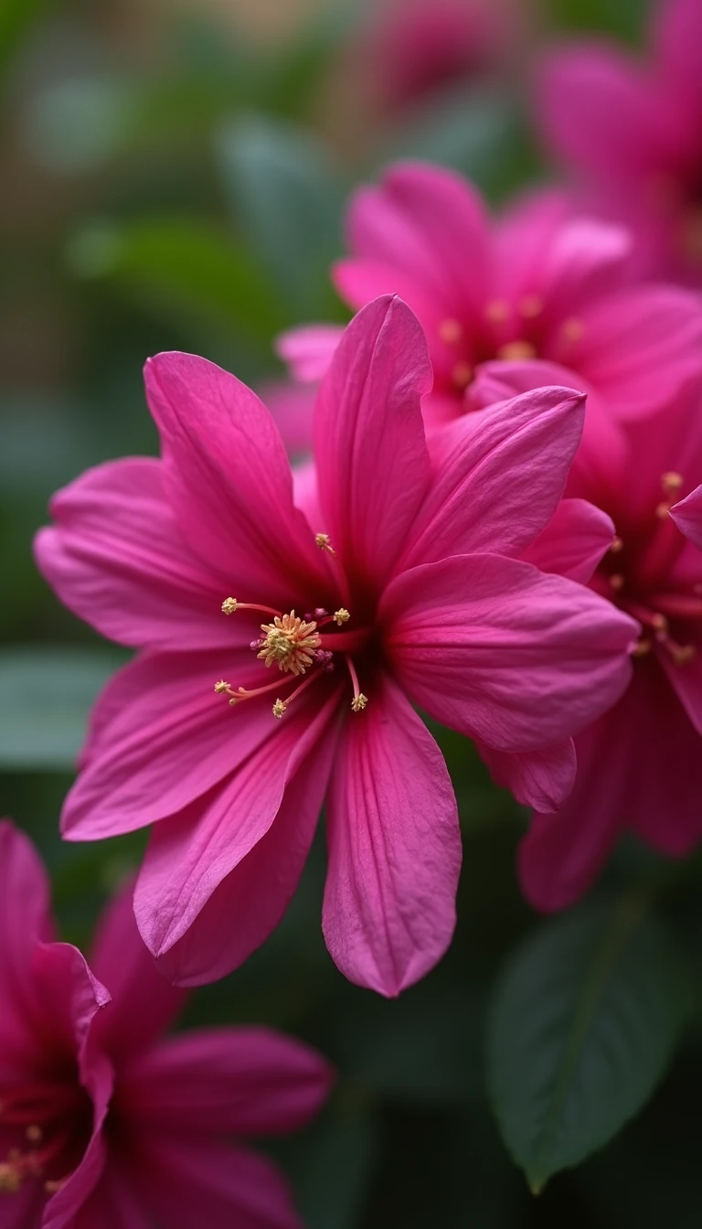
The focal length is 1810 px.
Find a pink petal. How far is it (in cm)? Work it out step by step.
Position in the image: (388, 849)
Edges: (388, 996), (391, 681)
Size in the image = √((391 - 388)² + (996 - 681)²) = 315 px
Physical size ≈ 3.6 cm
Depth = focal length × physical size / size in the image = 1810 × 3.6 / 315 = 20.7 cm
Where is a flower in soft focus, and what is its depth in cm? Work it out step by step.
Position in the image: (323, 647)
Edges: (224, 972), (410, 314)
Size in the image = √((410 - 224)² + (972 - 314)²) = 684 px
Physical size ≈ 8.4 cm
Depth = focal length × physical size / size in the image = 1810 × 8.4 / 684 = 22.2 cm
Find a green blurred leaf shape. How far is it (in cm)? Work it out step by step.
Position in the image: (581, 1032)
Edges: (527, 1180), (636, 897)
Size in the image = √((636 - 527)² + (1180 - 897)²) = 303 px
Physical size ≈ 4.1 cm
Depth = focal length × physical size / size in the image = 1810 × 4.1 / 303 = 24.5 cm
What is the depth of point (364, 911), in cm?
20.7
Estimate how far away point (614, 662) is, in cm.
19.6
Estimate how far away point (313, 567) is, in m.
0.236
